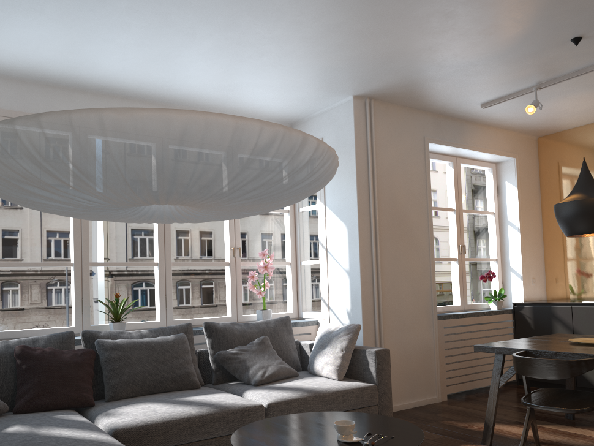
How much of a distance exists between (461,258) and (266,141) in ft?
14.9

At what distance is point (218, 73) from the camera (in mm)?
4253

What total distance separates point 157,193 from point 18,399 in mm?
2089

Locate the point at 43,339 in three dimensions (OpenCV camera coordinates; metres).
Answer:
(-1.67, 0.76, 3.51)

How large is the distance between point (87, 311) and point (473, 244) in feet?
162

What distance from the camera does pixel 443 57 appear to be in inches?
162

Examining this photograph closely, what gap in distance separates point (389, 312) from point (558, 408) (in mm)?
1922

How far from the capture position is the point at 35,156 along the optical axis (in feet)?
5.37

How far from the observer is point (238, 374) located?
389 centimetres

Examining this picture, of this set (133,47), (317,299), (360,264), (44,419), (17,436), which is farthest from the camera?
(317,299)

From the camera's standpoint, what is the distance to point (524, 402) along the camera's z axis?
320 cm

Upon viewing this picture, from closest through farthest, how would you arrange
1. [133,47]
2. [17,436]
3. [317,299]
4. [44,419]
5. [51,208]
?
[51,208] < [17,436] < [44,419] < [133,47] < [317,299]

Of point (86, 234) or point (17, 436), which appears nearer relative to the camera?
point (17, 436)

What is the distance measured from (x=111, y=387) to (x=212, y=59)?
2.38 metres

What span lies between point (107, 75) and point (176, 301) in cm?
5031

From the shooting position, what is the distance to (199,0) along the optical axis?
3210 mm

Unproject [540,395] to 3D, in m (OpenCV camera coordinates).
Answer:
(1.52, 1.08, 3.33)

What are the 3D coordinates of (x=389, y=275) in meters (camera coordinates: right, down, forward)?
(0.83, 0.48, 4.85)

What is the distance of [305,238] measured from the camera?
3242 centimetres

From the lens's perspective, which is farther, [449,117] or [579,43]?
[449,117]

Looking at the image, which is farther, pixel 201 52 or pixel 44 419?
pixel 201 52

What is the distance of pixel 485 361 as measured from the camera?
5.48 metres

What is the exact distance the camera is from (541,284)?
20.4 feet
